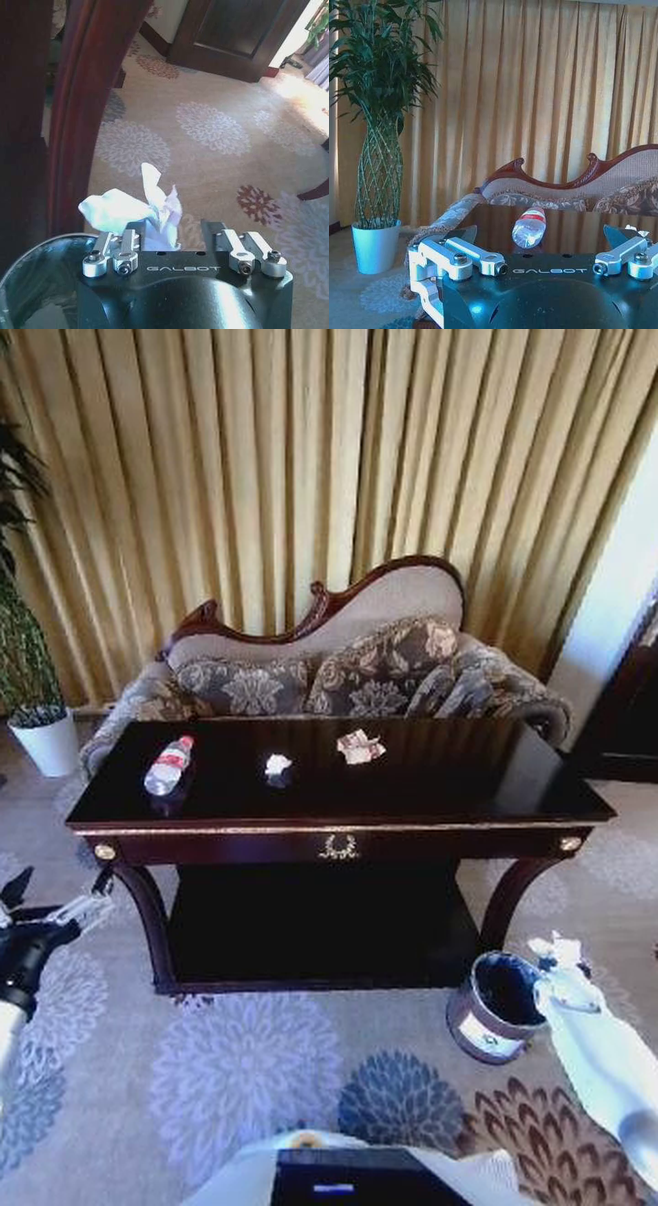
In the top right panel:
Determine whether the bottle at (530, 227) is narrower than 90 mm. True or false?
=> true
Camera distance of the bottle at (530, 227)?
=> 598 mm
